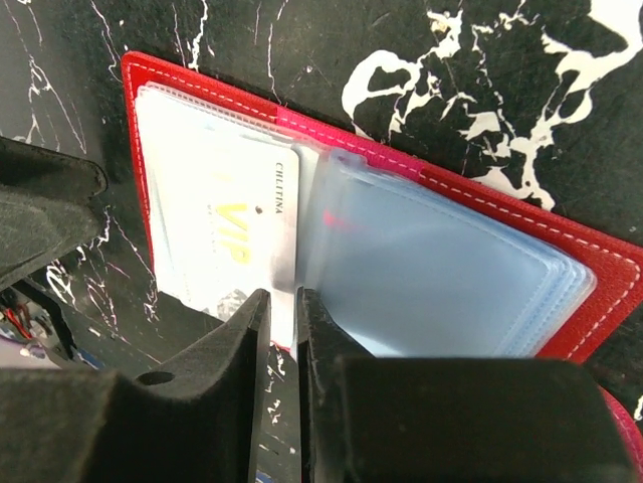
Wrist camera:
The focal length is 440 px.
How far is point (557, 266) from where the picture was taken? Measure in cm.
10.6 centimeters
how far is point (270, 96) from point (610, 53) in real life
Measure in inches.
3.2 inches
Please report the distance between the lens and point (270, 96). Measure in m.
0.125 meters
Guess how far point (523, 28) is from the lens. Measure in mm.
88 millimeters
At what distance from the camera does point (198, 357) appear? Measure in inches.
3.3 inches
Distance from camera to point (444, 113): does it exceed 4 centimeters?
yes
